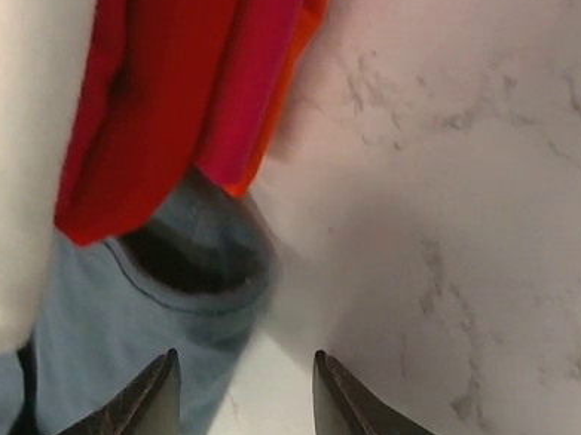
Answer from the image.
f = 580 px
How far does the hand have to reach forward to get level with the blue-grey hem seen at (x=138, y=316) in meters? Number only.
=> 0.027
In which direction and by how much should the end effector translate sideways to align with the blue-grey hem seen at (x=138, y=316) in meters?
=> left by 0.033
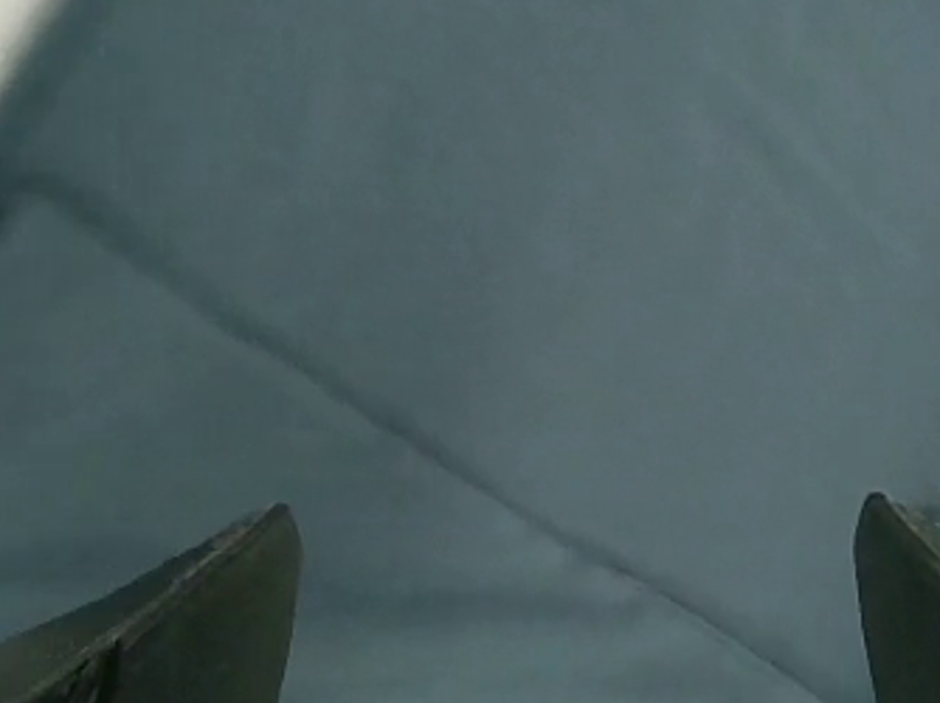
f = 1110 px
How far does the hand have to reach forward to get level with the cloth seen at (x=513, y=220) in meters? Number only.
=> 0.160
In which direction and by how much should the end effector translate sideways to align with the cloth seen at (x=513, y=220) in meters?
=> left by 0.018
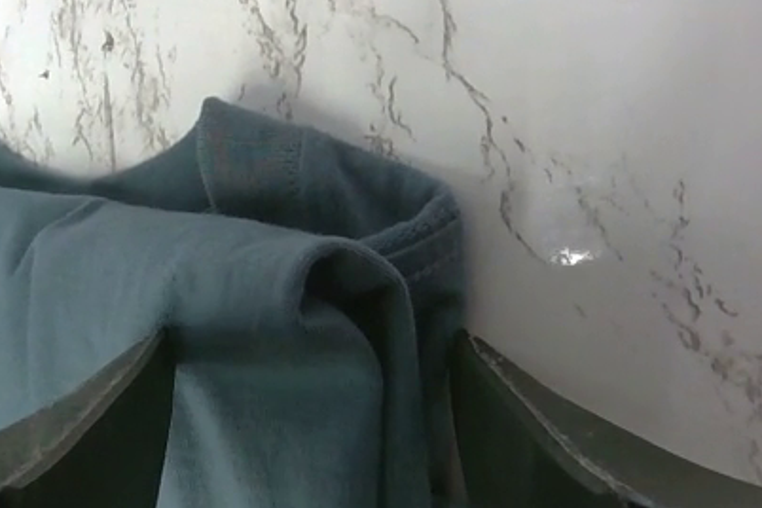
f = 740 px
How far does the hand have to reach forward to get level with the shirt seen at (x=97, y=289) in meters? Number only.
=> 0.029
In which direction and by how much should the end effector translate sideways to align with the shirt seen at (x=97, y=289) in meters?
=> left by 0.052
